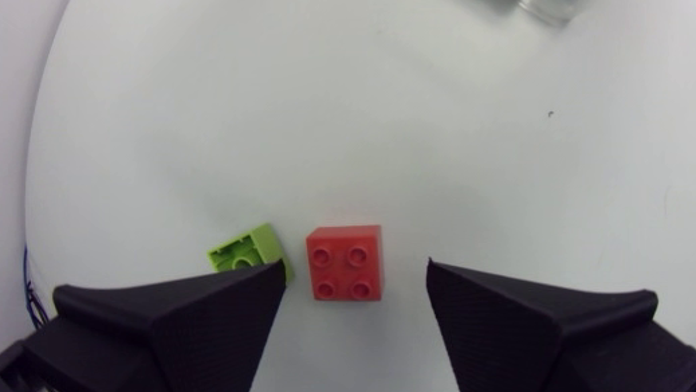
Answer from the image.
sensor-to-spot at pixel 252,38 distance (mm): 142
nearer to lens (the spot at pixel 341,305 / the spot at pixel 527,109): spot at pixel 527,109
estimated 3D distance, the spot at pixel 545,210 to the spot at pixel 527,109 (mm): 49
the spot at pixel 452,104 camera depth (mm): 128
the spot at pixel 173,149 / the spot at pixel 341,305 distance (mm): 134
depth reading for the spot at pixel 173,149 (mm): 163
point-to-point distance the spot at pixel 252,38–the spot at pixel 244,63 (mm): 15
